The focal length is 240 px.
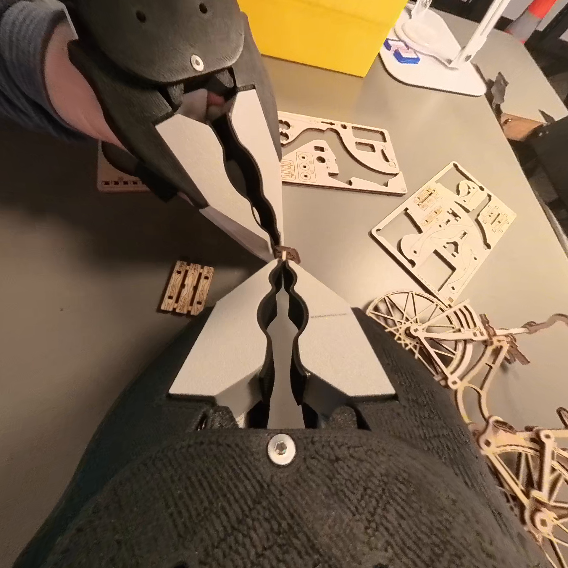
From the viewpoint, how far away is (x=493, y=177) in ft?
0.92

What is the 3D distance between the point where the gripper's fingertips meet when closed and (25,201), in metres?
0.18

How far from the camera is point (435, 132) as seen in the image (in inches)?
11.39

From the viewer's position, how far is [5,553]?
102mm

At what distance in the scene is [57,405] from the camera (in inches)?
4.87

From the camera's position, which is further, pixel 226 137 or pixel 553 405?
pixel 553 405

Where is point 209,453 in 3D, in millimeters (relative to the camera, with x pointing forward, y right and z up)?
(50, -15, -35)

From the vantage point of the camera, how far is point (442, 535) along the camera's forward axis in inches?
1.55

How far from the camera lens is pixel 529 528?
0.419 feet

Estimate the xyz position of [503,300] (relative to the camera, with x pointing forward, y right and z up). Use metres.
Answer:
(0.214, 0.197, -0.015)

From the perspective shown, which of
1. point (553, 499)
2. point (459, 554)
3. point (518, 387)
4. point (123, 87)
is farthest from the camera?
point (518, 387)

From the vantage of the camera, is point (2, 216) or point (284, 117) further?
point (284, 117)

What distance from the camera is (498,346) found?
0.16 meters

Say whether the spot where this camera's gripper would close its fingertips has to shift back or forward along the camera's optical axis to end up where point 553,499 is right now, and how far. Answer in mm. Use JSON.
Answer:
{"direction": "back", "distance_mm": 19}

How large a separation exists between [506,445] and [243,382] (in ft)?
0.58

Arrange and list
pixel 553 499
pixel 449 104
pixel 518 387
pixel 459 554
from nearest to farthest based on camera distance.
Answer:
pixel 459 554 → pixel 553 499 → pixel 518 387 → pixel 449 104

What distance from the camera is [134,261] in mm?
159

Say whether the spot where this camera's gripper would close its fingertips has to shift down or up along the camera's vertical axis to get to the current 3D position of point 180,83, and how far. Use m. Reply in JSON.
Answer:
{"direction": "up", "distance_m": 0.079}

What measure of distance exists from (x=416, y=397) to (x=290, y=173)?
7.86 inches

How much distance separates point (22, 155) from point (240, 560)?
259 mm

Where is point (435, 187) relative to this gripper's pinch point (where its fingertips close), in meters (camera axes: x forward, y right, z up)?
(0.094, 0.157, 0.086)

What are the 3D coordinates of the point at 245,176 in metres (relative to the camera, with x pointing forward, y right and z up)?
(0.153, -0.025, 0.069)

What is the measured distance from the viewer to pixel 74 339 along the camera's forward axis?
0.446ft

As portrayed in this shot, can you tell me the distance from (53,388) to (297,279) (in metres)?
0.14

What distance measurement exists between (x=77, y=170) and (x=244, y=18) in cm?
15.0

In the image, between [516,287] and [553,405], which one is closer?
[553,405]

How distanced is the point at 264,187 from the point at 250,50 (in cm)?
6.9
